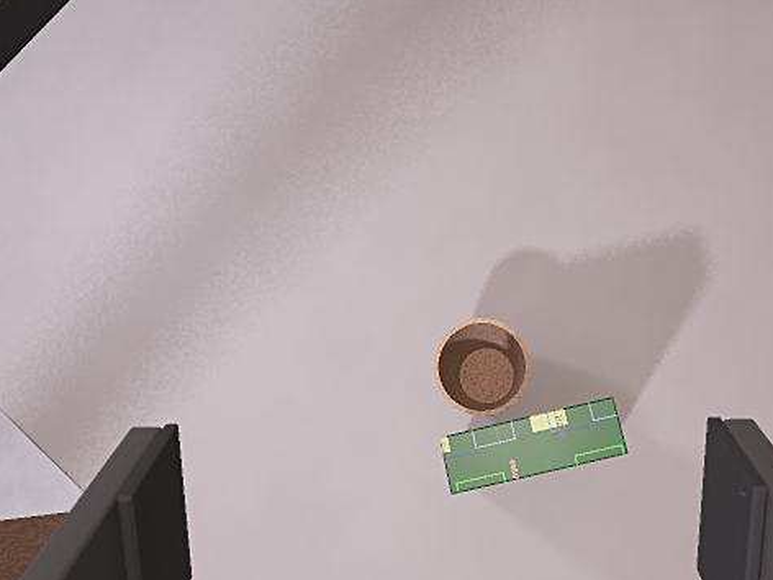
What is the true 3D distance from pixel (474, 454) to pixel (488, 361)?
5.3 inches

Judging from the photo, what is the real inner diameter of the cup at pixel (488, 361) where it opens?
1.9 inches

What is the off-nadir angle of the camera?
14 degrees

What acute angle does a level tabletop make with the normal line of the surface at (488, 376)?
90 degrees

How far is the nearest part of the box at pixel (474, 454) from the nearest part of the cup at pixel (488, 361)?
0.3 inches

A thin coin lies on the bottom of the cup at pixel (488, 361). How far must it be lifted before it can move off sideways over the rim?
2.2 inches

